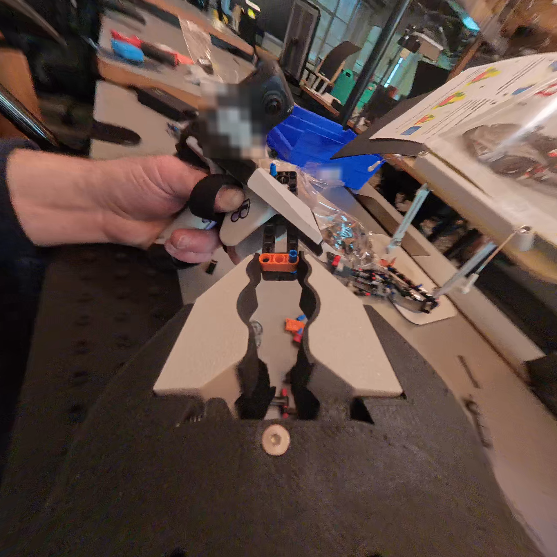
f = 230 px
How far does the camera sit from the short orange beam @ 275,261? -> I'd estimate 13.7 cm.
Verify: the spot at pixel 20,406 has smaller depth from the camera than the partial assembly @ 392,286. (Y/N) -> Y.
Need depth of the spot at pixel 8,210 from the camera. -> Somewhere near 17.4 cm.
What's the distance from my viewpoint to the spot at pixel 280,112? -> The depth is 22.3 cm.
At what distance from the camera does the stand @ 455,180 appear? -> Somewhere near 32.7 cm.
